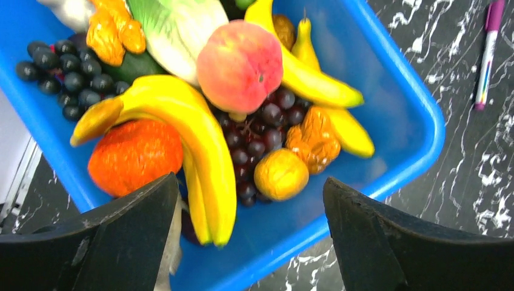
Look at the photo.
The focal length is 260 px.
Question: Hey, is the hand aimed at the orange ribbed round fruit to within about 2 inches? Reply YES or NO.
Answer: NO

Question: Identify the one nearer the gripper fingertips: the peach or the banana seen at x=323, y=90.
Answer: the peach

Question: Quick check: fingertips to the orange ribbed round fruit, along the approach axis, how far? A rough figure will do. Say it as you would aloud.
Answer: two inches

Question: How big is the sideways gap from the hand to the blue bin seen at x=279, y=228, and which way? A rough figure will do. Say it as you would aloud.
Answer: one inch to the right

